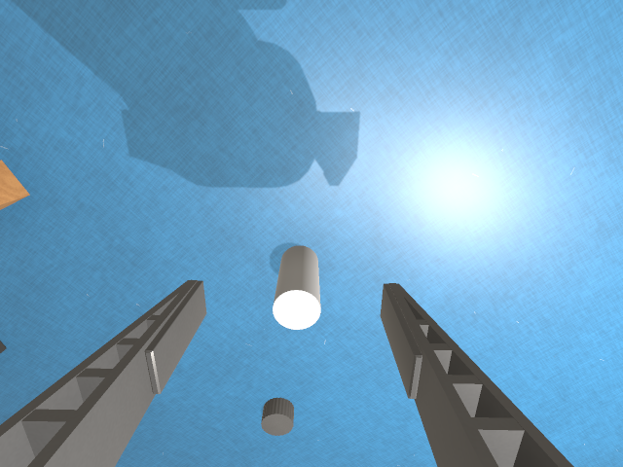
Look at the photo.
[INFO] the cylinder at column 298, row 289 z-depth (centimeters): 21.9
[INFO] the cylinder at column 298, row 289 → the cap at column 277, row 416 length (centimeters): 20.5
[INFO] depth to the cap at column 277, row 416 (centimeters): 34.2
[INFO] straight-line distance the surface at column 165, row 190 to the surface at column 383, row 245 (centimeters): 19.4
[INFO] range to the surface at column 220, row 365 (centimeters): 34.0
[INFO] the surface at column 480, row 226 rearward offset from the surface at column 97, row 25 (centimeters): 6.0
